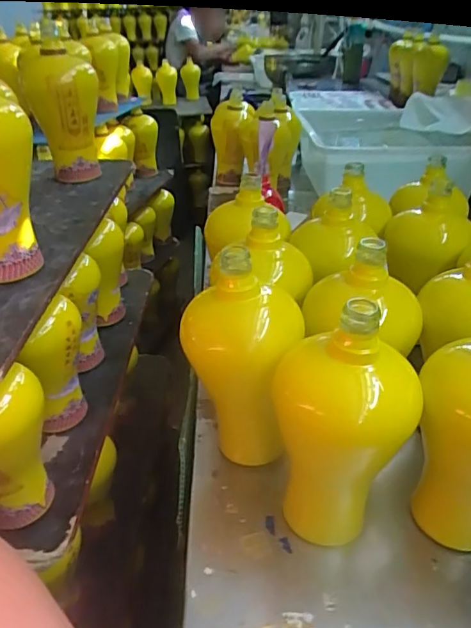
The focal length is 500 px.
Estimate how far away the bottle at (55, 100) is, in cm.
67.5
